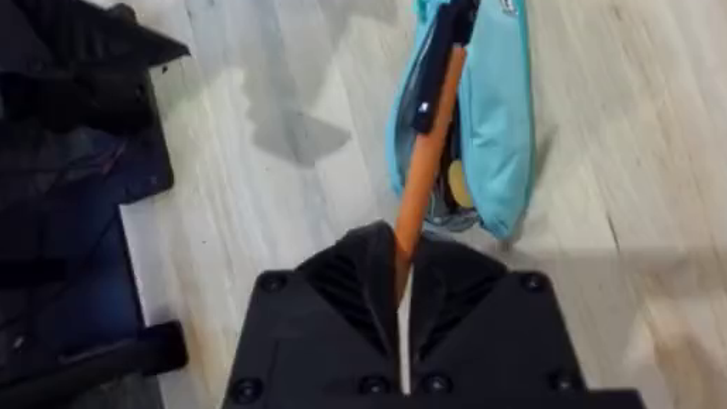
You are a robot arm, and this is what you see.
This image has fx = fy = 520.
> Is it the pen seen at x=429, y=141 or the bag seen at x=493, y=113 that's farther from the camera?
bag
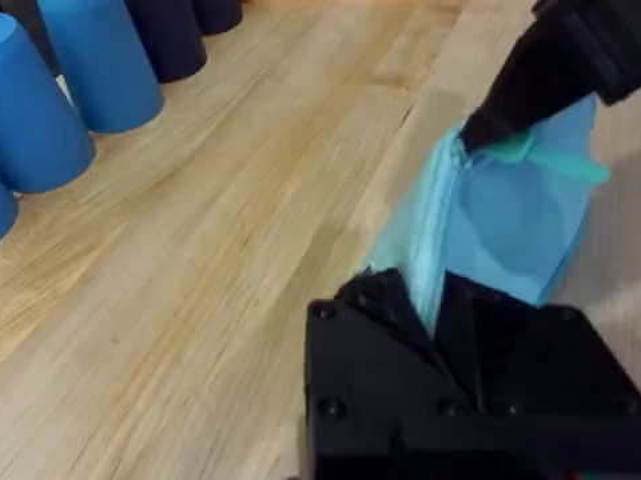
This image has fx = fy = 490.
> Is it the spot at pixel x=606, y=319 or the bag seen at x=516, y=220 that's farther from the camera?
spot at pixel x=606, y=319
